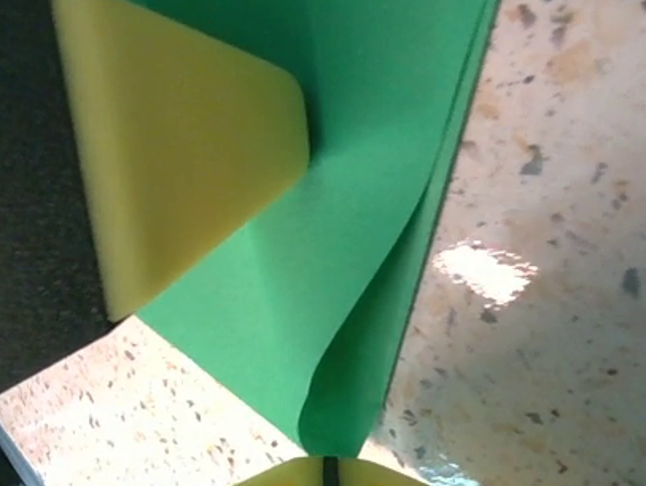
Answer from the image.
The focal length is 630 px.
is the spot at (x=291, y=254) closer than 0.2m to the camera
yes
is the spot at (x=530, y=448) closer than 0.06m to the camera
no
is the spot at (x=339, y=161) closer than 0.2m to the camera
yes
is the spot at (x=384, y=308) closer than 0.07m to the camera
no
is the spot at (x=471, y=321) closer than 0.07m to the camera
no
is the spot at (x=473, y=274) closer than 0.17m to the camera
yes
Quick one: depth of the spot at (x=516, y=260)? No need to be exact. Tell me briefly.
0.08m from the camera.
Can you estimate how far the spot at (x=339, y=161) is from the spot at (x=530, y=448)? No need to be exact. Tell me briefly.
Estimated: 0.05m.
